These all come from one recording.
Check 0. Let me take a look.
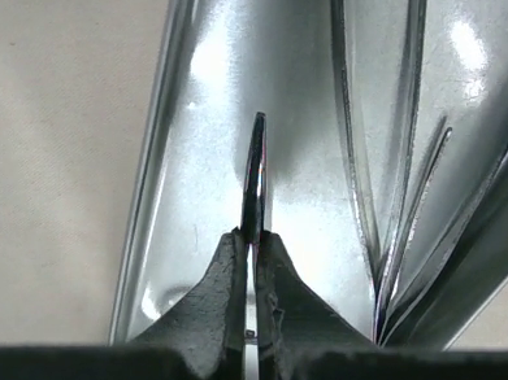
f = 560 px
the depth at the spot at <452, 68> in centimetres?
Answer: 12.8 cm
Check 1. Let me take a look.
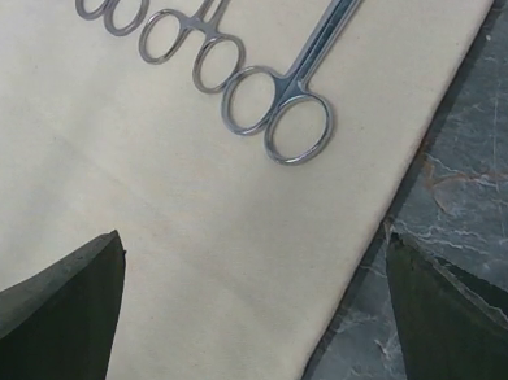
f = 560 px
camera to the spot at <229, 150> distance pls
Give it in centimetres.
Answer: 24.3 cm
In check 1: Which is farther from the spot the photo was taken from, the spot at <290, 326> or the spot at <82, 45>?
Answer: the spot at <82, 45>
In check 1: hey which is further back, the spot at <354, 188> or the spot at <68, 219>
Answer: the spot at <68, 219>
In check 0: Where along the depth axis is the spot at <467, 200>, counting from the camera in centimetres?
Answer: 15.2 cm
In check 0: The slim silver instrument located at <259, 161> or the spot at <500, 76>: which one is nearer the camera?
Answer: the spot at <500, 76>
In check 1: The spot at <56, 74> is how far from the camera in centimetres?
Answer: 30.2 cm
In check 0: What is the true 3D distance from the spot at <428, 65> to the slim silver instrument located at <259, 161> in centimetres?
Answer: 4.9 cm
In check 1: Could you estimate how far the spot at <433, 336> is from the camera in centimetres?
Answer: 10.9 cm
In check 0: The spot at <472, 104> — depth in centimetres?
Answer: 13.3 cm
